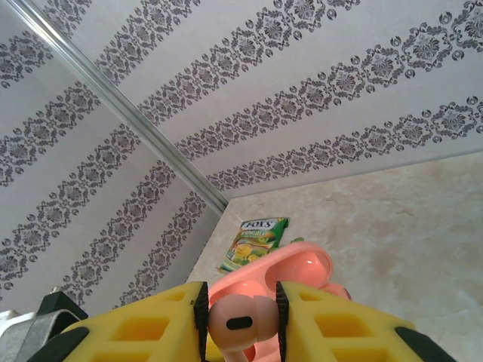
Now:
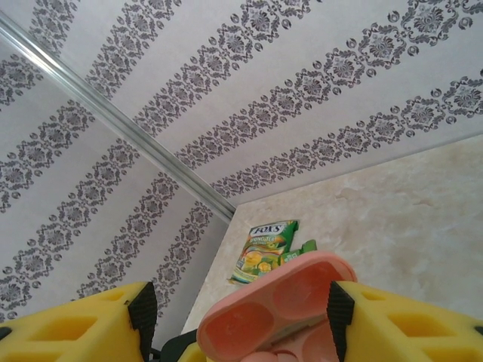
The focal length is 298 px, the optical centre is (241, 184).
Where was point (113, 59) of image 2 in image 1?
[125, 47]
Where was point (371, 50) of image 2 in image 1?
[372, 69]
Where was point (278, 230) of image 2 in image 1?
[269, 226]
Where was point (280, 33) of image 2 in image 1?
[290, 43]
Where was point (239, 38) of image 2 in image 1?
[251, 42]
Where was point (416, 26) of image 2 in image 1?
[414, 52]
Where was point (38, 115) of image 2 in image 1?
[45, 93]
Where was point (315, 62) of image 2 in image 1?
[320, 73]
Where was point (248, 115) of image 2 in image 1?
[251, 115]
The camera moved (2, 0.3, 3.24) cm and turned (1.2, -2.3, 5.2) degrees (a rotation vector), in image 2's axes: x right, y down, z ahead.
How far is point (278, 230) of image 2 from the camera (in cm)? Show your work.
Same point in image 1: (269, 226)
Lens distortion: small
With the camera's turn undone = (269, 226) rotated by (-1.2, 2.3, -5.2) degrees = (285, 229)
Shift in x = 285 - 278 = 7 px, too small to triangulate
Estimated depth ≈ 62.8 cm
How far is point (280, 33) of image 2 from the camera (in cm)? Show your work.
Same point in image 1: (290, 43)
Lens distortion: small
With the camera's turn undone = (290, 43) rotated by (-1.2, 2.3, -5.2) degrees = (289, 45)
Shift in y = 45 - 33 = 12 px
Pixels from centre = 45 - 184 = -139 px
Depth = (focal length · move down - pixels from centre · move ahead) / shift = (298 · 0.3 - (-139) · 3.24) / 12 = (89.4 - (-450.36)) / 12 = 539.76 / 12 = 45.0 cm
